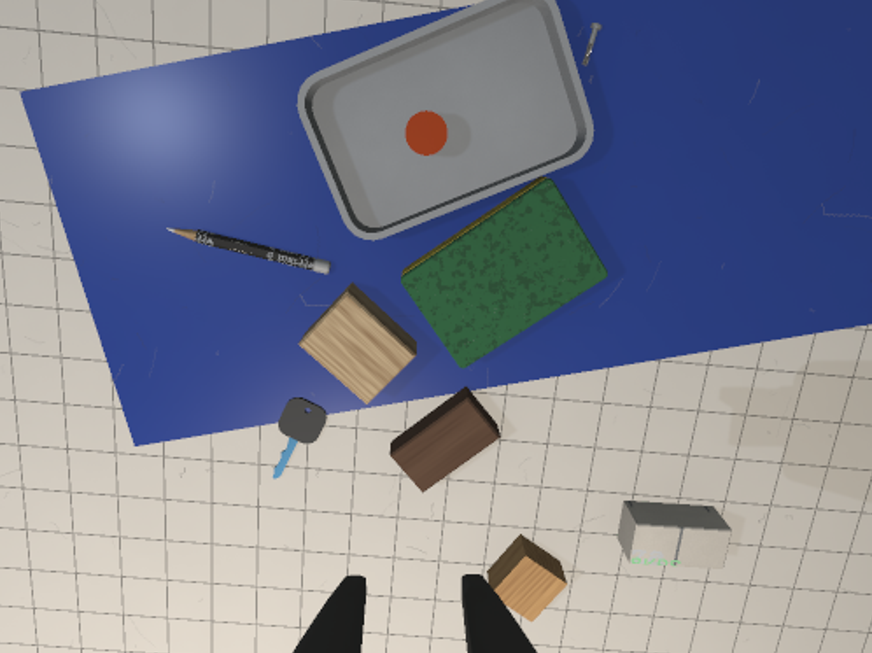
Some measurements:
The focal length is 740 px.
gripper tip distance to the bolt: 13 in
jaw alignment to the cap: right by 0 in; up by 4 in
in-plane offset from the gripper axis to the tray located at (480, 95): right by 2 in; up by 5 in
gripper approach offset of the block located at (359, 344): 11 in
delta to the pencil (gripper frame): left by 4 in; up by 2 in; forward by 12 in
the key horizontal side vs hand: left
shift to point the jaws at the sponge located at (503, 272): right by 2 in; up by 1 in
